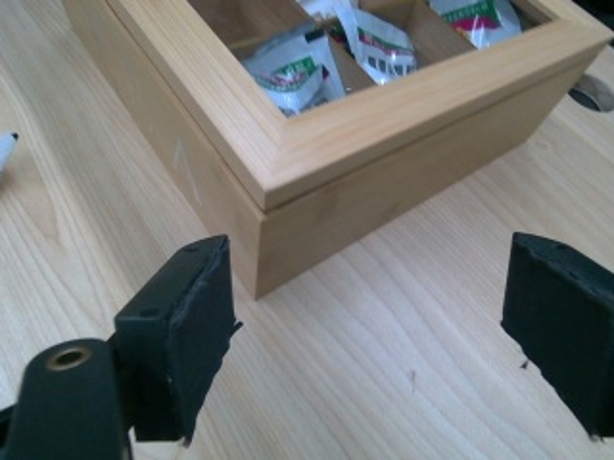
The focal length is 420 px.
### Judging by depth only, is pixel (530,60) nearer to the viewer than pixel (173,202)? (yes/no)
yes

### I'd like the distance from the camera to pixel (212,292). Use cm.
8.4 cm

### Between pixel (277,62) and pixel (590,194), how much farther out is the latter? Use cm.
8.4 cm

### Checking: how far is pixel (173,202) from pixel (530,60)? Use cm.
19.2 cm

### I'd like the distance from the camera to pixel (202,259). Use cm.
8.7 cm

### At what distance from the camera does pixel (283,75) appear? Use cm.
19.3 cm

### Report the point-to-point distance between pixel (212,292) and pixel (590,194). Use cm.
29.0 cm

